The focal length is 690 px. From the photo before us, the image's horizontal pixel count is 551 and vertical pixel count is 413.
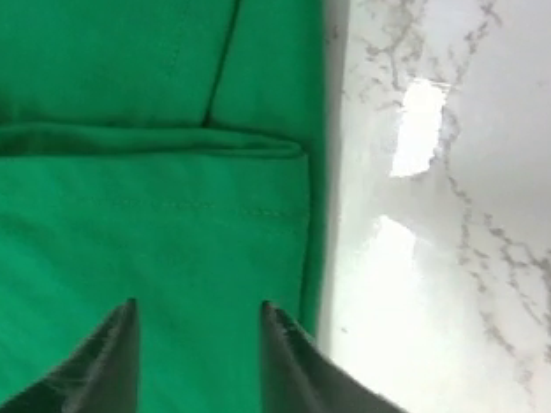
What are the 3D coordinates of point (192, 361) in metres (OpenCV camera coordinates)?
(-0.027, 0.050, 0.217)

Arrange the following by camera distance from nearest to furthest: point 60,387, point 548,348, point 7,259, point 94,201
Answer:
point 60,387 → point 548,348 → point 94,201 → point 7,259

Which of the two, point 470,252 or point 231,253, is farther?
point 231,253

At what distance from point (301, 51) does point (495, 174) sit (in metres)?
0.06

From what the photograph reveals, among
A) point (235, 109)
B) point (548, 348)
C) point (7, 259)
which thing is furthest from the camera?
point (7, 259)

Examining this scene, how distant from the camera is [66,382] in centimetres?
9.7

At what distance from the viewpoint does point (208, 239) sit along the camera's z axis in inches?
7.96

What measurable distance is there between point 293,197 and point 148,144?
0.05 metres

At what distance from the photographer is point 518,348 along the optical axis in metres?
0.17

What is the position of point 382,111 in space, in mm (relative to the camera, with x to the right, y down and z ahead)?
(27, -24, 179)

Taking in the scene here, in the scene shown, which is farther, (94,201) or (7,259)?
(7,259)

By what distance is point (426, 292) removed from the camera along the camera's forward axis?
0.601 ft

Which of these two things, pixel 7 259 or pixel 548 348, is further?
pixel 7 259

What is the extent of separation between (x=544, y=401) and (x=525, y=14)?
0.302ft

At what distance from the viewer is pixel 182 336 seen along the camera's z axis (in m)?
0.22

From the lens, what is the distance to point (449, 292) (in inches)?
7.09

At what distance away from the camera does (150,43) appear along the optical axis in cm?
20.0

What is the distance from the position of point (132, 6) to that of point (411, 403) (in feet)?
0.45

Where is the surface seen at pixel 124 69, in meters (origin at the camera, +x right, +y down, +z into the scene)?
(-0.046, -0.042, 0.207)

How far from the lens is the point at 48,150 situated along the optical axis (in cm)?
23.0

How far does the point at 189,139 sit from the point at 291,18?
0.05m

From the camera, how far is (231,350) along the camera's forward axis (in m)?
0.21

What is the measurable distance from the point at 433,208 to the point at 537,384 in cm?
5.0
